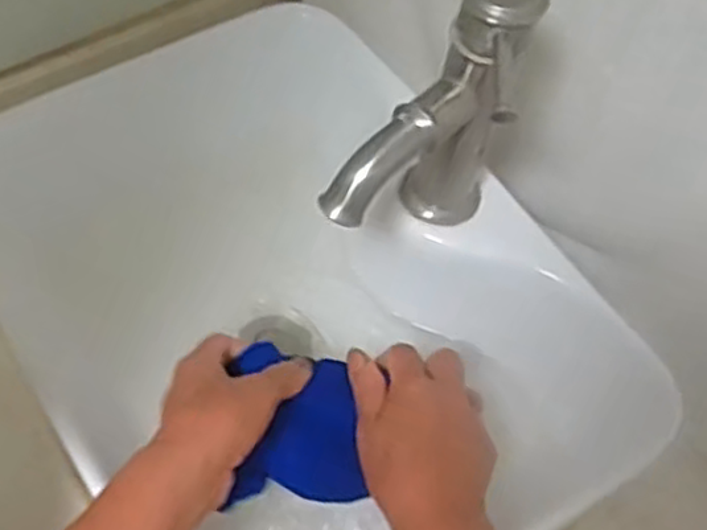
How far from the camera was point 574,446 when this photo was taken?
0.607 meters

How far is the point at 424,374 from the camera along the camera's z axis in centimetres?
52.7

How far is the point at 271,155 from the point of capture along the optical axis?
2.200 ft

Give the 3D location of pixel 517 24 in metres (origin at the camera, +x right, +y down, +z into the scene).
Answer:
(0.088, -0.132, 0.491)

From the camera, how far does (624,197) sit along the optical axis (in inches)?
26.43

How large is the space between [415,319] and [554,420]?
0.436 ft

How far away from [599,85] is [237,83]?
267 millimetres

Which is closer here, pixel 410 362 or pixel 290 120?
pixel 410 362

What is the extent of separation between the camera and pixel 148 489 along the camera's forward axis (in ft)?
1.258

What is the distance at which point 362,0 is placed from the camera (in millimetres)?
799

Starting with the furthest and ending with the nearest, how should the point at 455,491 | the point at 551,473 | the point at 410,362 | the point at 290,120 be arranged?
the point at 290,120, the point at 551,473, the point at 410,362, the point at 455,491

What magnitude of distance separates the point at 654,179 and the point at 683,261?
0.064 meters

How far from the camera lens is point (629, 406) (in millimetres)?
589

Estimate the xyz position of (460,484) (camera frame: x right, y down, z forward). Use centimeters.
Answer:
(5.8, 12.2, 46.6)

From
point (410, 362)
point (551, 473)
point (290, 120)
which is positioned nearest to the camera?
point (410, 362)

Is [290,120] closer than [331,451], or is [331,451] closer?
[331,451]

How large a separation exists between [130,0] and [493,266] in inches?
17.51

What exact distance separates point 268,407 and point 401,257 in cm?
26.7

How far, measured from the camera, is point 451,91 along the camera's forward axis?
533 mm

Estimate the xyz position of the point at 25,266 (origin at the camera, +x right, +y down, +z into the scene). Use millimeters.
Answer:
(-241, 0, 589)

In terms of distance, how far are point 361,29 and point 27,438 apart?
0.481m

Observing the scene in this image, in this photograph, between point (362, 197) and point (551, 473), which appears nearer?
point (362, 197)

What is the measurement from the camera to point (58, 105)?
60.3 centimetres
